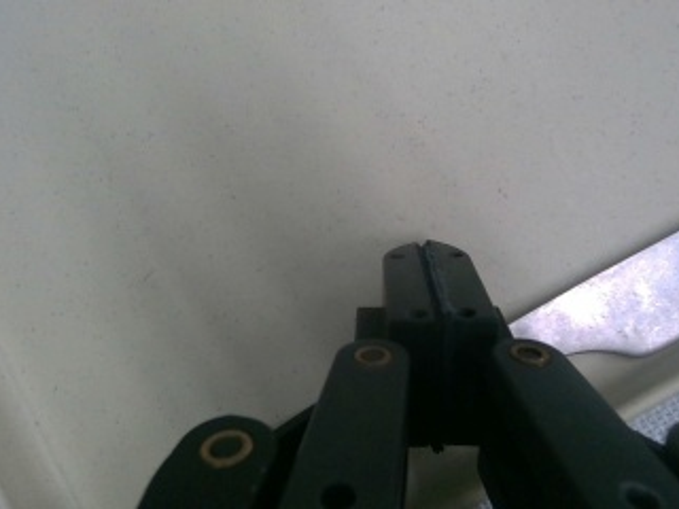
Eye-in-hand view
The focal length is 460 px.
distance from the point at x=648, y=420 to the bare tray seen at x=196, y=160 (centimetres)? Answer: ~12.6 centimetres
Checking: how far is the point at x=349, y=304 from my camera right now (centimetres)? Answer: ~11.4 centimetres
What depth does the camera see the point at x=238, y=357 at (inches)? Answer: ~4.7 inches
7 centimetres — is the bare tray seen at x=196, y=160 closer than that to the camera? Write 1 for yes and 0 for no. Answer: 0
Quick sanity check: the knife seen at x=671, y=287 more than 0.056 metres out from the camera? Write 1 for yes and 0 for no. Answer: 1
